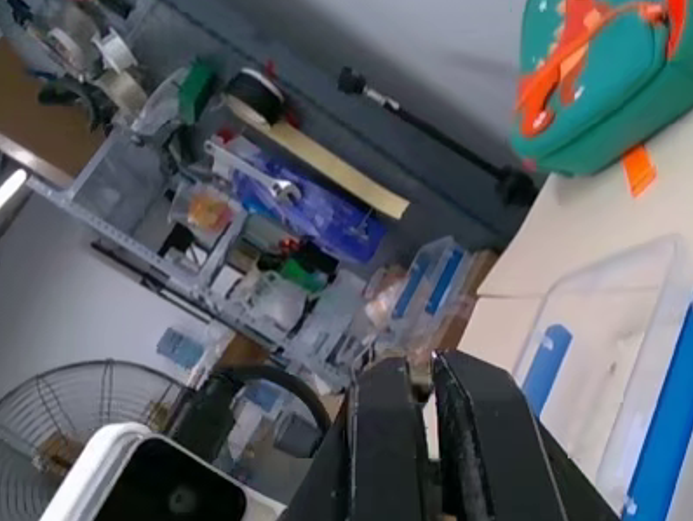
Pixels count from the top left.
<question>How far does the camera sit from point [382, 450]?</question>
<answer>Estimated at 0.068 metres.</answer>
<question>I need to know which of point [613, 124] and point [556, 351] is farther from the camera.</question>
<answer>Point [613, 124] sits farther back.</answer>
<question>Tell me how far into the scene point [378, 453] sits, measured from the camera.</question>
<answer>Close to 0.068 metres.</answer>
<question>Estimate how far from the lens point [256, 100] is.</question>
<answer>I'd say 1.238 metres.</answer>
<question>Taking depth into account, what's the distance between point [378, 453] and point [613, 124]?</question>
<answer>Roughly 0.606 metres in a straight line.</answer>
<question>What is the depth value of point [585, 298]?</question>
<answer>The depth is 0.510 metres.</answer>
